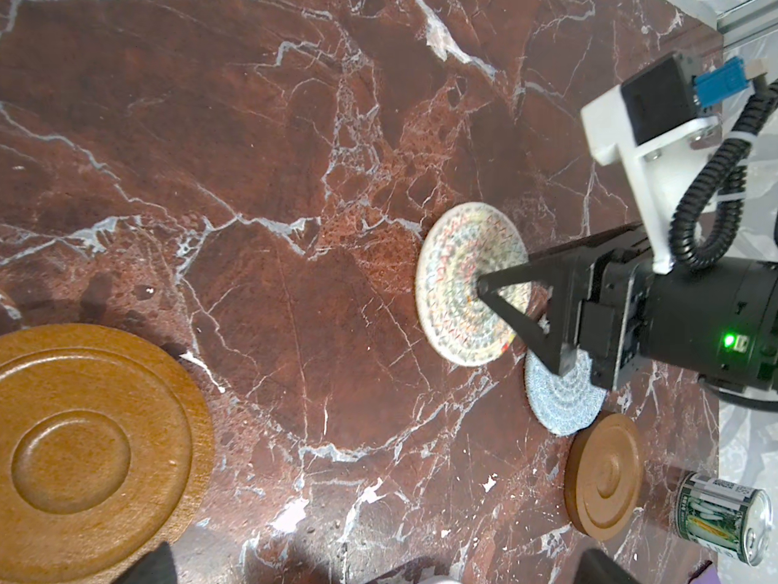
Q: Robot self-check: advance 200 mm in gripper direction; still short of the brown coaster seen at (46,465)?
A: Nope.
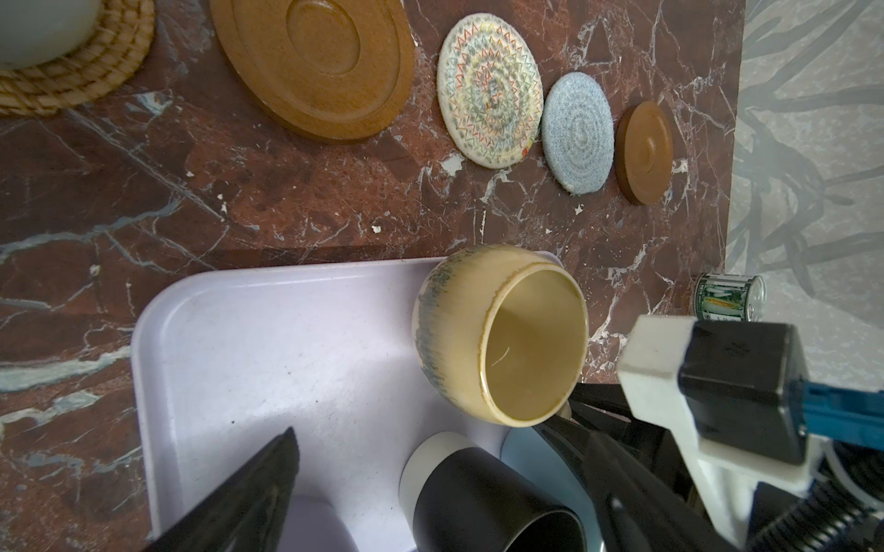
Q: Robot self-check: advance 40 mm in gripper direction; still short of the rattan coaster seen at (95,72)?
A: Yep.
